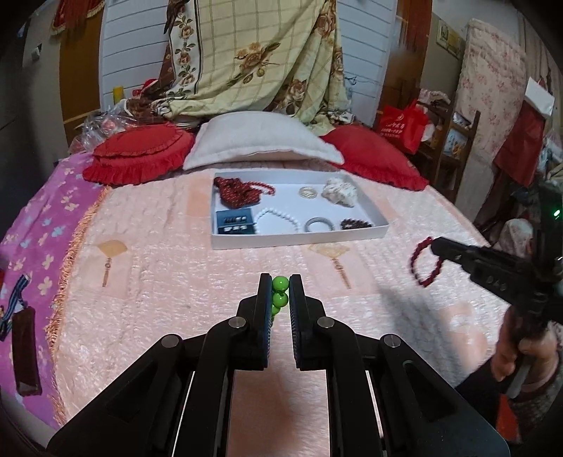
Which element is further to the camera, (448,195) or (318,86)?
(448,195)

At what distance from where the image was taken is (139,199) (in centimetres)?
40.3

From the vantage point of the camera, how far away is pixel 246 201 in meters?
0.408

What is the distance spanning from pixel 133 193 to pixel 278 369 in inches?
18.42

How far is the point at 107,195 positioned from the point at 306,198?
486mm

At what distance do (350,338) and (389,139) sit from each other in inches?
56.01

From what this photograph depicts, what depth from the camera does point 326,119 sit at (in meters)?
1.074

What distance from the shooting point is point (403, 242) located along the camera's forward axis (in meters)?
0.405

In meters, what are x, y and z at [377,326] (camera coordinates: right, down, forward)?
(0.138, 0.135, 0.261)

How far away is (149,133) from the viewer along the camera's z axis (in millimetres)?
494

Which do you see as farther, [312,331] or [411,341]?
[411,341]

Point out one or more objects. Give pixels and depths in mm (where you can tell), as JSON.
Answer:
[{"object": "tray", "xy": [299, 239], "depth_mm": 357}, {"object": "green bead bracelet", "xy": [279, 287]}]

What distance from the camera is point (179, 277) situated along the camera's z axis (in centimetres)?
28.3

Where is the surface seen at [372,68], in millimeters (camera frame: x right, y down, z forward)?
(611, -1052, 1018)

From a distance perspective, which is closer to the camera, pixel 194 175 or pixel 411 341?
pixel 411 341

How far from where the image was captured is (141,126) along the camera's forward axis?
1.782ft

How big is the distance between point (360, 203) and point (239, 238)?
310 mm

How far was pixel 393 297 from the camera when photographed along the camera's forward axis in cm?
30.0
